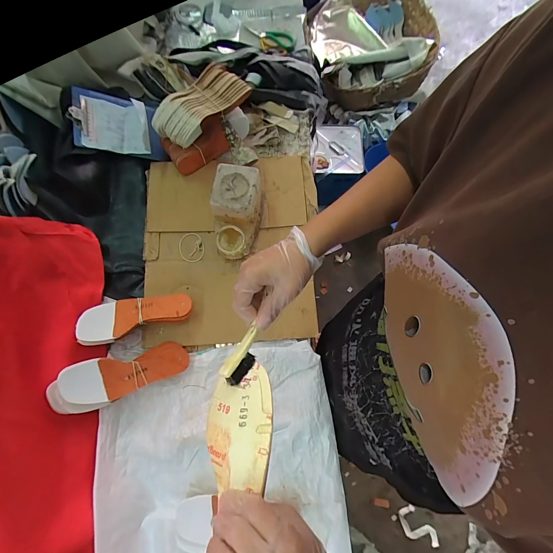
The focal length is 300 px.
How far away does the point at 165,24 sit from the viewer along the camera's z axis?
3.565 ft

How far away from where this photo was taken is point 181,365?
2.173 ft

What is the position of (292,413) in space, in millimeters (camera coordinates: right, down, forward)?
(36, 313, 674)

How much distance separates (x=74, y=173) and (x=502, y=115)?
849 millimetres

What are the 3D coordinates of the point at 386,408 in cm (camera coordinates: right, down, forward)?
(12.7, 15.2, 34.0)

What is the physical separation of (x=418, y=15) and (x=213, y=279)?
4.703 ft

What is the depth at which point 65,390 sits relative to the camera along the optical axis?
570mm

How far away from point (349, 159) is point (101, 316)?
1142 millimetres

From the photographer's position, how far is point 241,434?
0.976 ft

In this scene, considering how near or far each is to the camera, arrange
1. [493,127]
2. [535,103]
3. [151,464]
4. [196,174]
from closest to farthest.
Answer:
[535,103]
[493,127]
[151,464]
[196,174]

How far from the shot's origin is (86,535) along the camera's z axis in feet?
1.807

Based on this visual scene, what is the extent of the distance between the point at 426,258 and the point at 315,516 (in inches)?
25.34

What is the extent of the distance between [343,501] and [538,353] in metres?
0.620

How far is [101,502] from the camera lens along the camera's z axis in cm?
57.5

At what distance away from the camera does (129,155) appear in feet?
2.654

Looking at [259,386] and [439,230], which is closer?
[439,230]

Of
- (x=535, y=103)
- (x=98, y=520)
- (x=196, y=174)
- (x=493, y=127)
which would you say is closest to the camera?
(x=535, y=103)

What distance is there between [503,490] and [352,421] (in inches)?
11.81

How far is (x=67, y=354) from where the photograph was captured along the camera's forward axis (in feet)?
2.087

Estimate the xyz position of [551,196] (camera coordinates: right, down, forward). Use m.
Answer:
(0.159, -0.046, 0.170)

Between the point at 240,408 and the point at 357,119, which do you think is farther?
the point at 357,119

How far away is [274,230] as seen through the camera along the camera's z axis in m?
0.787

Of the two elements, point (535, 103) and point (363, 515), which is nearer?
point (535, 103)
